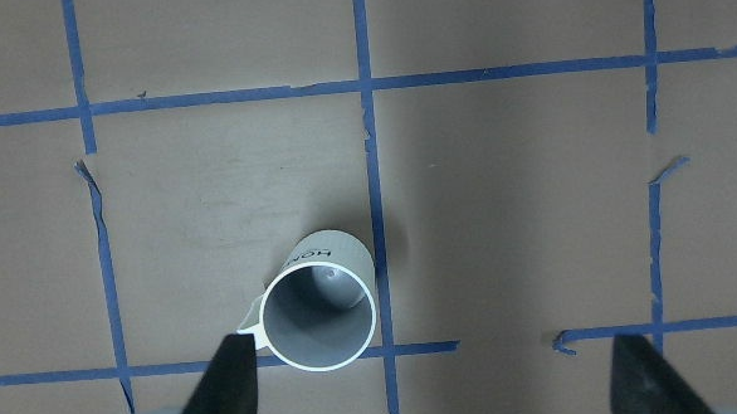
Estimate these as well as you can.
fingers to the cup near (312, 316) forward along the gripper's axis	32.5 centimetres
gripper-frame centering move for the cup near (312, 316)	left: 7.6 centimetres, down: 13.1 centimetres
